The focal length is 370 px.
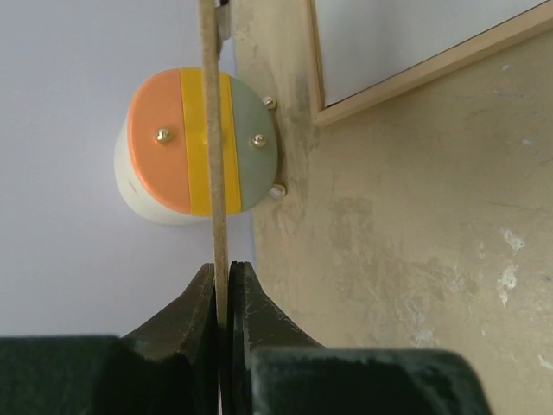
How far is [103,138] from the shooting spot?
0.63 meters

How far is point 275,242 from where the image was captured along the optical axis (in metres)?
0.66

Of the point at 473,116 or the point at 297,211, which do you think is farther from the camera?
the point at 297,211

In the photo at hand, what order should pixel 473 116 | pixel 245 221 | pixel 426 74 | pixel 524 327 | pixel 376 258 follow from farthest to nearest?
pixel 245 221 → pixel 376 258 → pixel 426 74 → pixel 473 116 → pixel 524 327

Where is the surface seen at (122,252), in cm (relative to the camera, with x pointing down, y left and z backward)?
(7.8, 26.7, -62.1)

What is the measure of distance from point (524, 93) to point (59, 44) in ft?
2.22

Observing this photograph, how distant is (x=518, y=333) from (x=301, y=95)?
417 millimetres

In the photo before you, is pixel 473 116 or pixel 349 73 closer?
pixel 473 116

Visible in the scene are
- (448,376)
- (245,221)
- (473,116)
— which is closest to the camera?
(448,376)

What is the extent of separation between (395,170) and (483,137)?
0.10 meters

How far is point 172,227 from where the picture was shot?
673 mm

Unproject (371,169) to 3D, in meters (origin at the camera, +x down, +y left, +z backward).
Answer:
(-0.048, -0.119, -0.477)

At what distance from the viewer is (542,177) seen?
12.97 inches

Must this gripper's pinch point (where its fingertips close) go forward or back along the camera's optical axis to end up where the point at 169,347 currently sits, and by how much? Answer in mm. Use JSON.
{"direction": "back", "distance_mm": 79}

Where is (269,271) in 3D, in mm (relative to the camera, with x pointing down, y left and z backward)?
(117, 15, -678)

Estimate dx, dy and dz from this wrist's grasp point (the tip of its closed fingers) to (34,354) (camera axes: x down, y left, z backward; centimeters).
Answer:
(-1.3, 0.3, 11.6)

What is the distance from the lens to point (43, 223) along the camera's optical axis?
0.57 meters

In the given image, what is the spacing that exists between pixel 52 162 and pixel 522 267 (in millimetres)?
648

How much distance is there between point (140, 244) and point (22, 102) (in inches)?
11.82

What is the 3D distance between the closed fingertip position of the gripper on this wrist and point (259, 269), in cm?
56.3

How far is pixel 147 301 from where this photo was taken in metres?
0.63

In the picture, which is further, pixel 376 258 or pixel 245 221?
pixel 245 221

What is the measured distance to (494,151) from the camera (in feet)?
1.18

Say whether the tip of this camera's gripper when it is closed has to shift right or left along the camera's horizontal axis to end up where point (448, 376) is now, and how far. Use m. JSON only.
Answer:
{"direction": "right", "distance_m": 0.033}

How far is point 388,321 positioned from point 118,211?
46.2 centimetres

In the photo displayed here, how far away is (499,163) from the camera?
35.6 centimetres

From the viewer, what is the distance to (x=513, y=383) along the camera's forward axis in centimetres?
35.2
